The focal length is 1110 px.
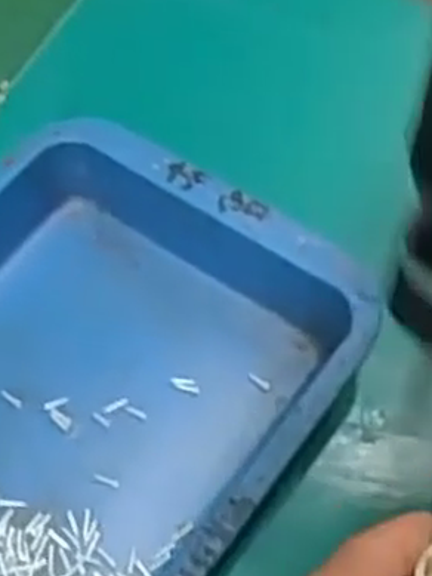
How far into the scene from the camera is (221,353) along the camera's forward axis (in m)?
0.32

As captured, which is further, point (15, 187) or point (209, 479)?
point (15, 187)

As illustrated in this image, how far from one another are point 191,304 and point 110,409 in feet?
0.14

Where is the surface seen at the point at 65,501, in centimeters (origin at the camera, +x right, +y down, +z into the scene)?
(-4.0, 5.7, 29.0)

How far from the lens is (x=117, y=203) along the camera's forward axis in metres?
0.34

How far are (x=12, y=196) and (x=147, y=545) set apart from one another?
0.366 ft

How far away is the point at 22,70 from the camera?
37.5 cm

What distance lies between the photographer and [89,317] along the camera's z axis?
1.056 feet

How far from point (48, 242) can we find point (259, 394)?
81 mm

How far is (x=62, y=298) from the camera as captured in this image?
32.5 cm

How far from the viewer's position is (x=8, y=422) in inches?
11.91

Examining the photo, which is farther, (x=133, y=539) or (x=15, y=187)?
(x=15, y=187)

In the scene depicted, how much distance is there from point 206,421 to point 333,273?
0.177ft

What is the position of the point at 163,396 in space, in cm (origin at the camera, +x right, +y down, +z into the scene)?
(-1.5, 3.0, 30.8)

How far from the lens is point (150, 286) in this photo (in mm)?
328

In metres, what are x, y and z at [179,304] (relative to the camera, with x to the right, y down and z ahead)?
(-0.011, 0.005, 0.324)

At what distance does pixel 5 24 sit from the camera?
388 mm

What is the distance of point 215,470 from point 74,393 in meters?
0.04

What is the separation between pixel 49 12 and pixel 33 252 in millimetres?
101

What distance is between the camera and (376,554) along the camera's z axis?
0.24m

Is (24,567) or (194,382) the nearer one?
(24,567)
